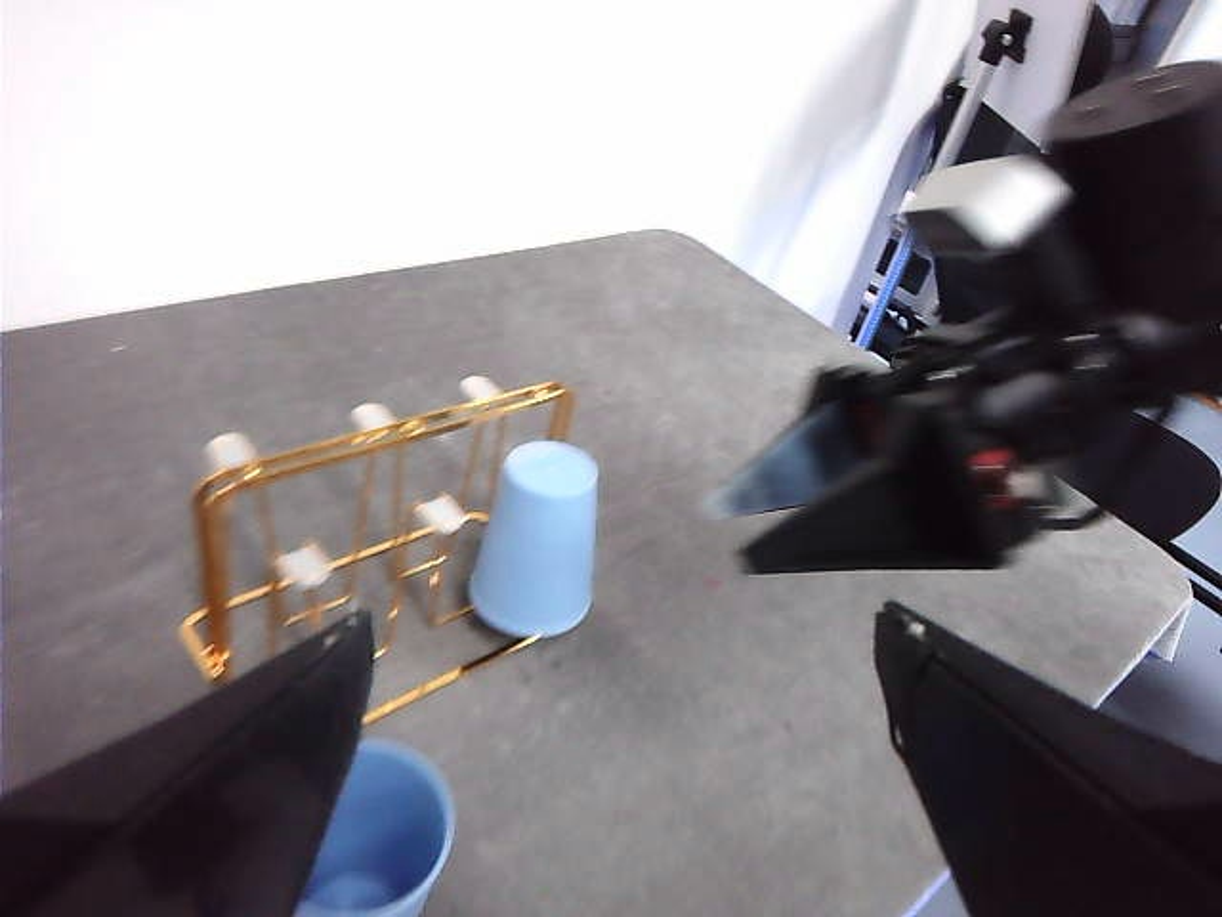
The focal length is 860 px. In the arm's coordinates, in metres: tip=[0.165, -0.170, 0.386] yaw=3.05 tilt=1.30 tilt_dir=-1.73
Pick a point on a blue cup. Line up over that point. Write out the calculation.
Blue cup: at (531, 581)
Spot straight below the gripper: below the picture
Error right in the picture ≈ 0.008 m
Error up in the picture ≈ 0.308 m
Picture right, in the arm's axes = (cos(yaw), sin(yaw)) = (cos(3.05), sin(3.05)) = (-0.996, 0.091)
Picture up, in the arm's axes = (-sin(yaw), cos(yaw)) = (-0.091, -0.996)
Move = error right × picture right + error up × picture up = 0.008 × (-0.996, 0.091) + 0.308 × (-0.091, -0.996) = (-0.036, -0.306) m
Goal = tip + move = (0.165, -0.170) + (-0.036, -0.306) = (0.129, -0.476) m
Distance to move = √((-0.036)² + (-0.306)²) = 0.308 m
Lined up already (within 0.02 m)? 0.308 ≥ 0.02, so no
